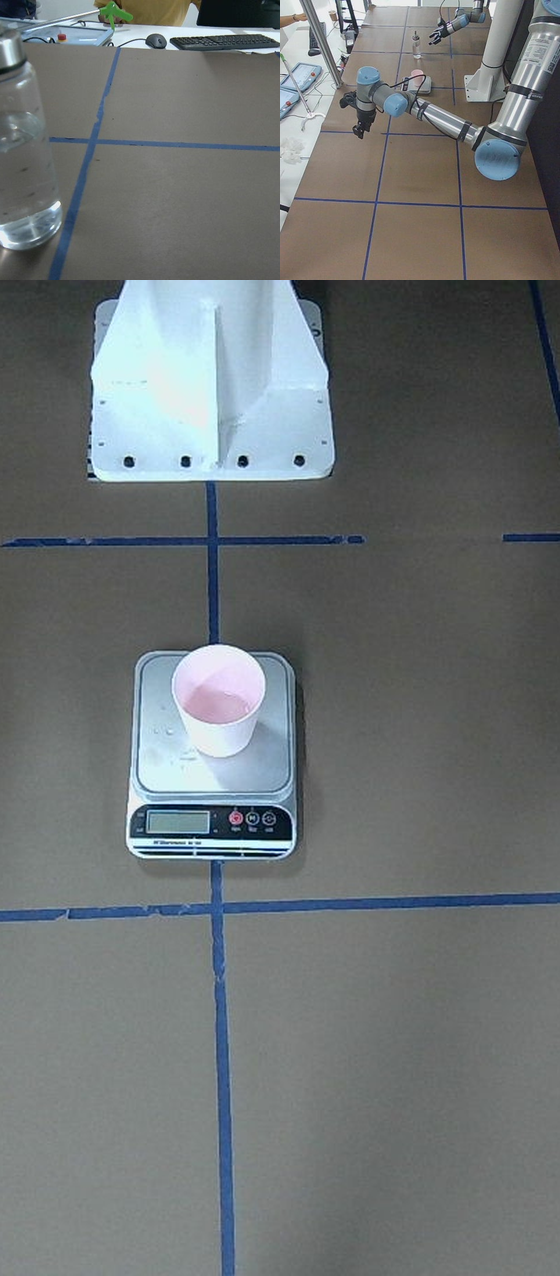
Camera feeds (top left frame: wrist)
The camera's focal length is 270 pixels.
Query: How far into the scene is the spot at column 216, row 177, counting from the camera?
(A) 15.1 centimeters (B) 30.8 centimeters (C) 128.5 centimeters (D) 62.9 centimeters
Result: B
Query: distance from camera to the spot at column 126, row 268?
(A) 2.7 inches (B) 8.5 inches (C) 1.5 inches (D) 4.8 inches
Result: B
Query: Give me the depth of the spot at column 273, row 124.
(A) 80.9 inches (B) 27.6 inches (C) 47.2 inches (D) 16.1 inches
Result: D
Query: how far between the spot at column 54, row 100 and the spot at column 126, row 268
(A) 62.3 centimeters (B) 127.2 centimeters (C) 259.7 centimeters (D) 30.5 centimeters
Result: D
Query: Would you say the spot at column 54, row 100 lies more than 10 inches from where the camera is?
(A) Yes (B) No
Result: A
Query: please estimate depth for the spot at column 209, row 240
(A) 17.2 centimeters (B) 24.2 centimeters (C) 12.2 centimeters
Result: B
